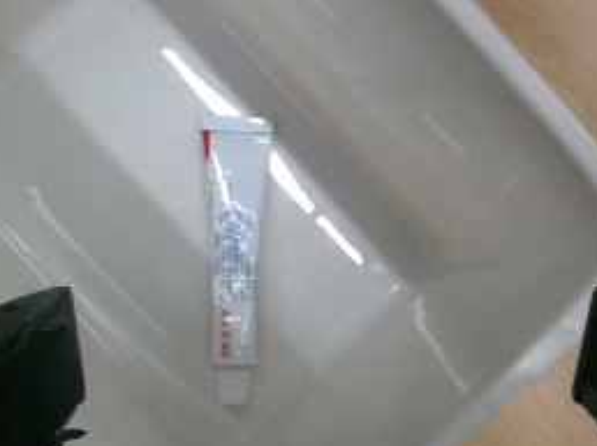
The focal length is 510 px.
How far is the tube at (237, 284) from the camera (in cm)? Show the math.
Real size ≈ 14.0 cm
Endpoints: (237, 116), (237, 403)
Size in the image = 403 − 116 = 287 px
Distance = focal length × real size / size in the image = 510 × 14.0 / 287 = 24.9 cm
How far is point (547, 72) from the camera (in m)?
0.256
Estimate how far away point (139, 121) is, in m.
0.246
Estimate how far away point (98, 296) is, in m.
0.245
